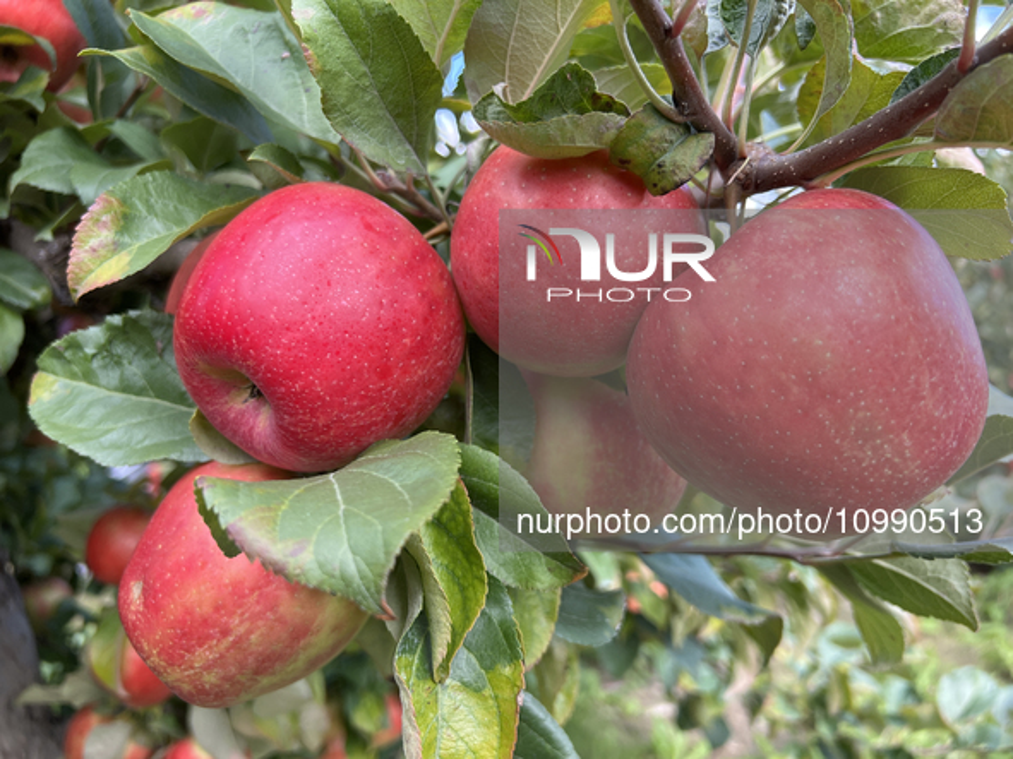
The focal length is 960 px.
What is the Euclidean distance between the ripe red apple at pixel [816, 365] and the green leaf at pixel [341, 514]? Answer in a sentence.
That's roughly 11.3 centimetres.
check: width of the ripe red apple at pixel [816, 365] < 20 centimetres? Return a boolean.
True
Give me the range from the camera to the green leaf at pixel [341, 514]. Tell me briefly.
Close to 21.7 centimetres.
